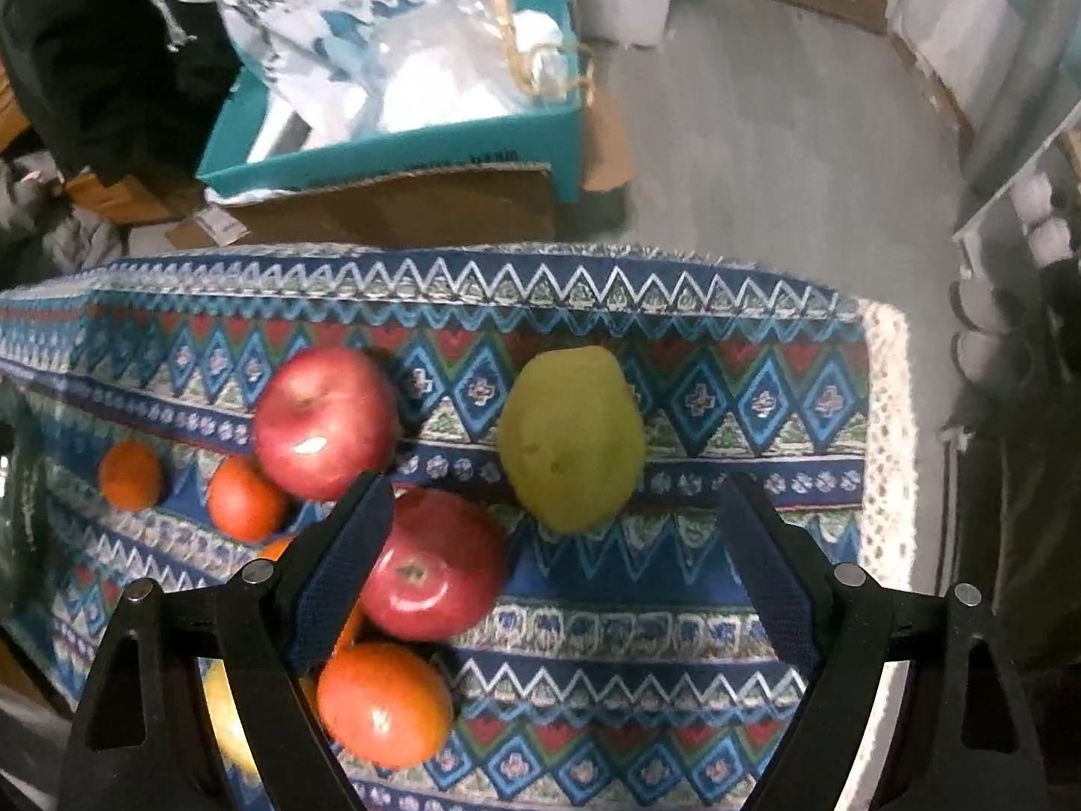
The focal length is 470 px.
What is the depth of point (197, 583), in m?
0.203
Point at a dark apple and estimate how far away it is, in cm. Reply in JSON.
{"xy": [433, 564], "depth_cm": 16.4}
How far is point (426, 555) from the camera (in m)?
0.165
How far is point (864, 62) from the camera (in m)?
0.883
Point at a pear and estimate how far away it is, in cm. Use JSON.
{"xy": [571, 437], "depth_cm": 17.3}
